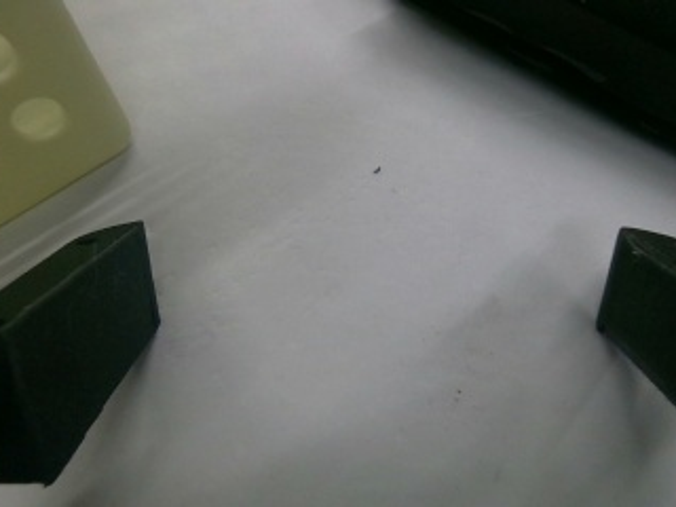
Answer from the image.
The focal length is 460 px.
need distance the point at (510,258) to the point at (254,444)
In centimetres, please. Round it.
Looks like 7 centimeters.

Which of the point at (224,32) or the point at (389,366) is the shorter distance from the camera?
the point at (389,366)

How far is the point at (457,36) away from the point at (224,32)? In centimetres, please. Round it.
Around 7 centimeters, point to point.

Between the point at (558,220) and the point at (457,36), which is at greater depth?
Looks like the point at (457,36).

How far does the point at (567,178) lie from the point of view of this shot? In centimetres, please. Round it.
Looks like 11 centimeters.

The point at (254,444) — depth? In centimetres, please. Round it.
Approximately 9 centimeters.

